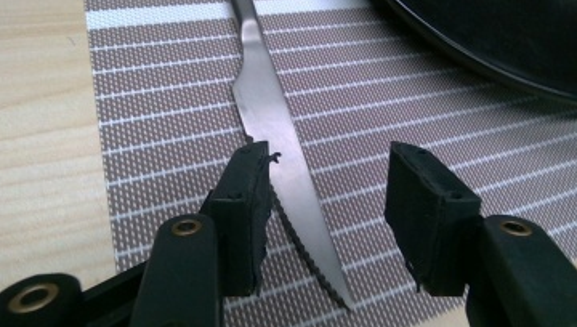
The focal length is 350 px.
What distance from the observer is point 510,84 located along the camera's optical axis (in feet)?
0.484

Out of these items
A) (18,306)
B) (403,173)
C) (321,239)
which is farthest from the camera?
(321,239)

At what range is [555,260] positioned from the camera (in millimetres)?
59

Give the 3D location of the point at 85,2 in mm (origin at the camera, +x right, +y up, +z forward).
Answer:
(-93, 74, 159)

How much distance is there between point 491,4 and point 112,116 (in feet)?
0.689

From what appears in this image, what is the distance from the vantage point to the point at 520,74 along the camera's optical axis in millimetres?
145

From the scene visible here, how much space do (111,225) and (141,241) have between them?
0.012 m

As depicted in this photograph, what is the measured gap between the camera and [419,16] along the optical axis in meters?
0.151

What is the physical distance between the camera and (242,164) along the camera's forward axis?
8.9cm

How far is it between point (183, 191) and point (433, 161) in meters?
0.086

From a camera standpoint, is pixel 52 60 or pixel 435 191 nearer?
pixel 435 191

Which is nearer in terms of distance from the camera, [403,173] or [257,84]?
[403,173]

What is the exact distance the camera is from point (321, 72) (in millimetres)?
162

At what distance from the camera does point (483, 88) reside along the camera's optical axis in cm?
17.3

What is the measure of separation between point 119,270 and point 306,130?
0.278 feet

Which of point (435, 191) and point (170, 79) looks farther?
point (170, 79)

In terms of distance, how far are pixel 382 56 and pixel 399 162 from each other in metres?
0.098

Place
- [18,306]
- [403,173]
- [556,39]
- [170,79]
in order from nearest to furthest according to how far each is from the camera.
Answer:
1. [18,306]
2. [403,173]
3. [170,79]
4. [556,39]

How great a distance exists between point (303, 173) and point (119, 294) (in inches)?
3.22

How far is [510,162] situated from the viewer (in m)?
0.155

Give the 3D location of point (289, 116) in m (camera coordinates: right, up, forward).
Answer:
(0.000, 0.020, 0.147)

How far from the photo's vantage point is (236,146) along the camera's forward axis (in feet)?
0.454

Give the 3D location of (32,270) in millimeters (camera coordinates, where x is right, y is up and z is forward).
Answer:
(-79, -33, 110)
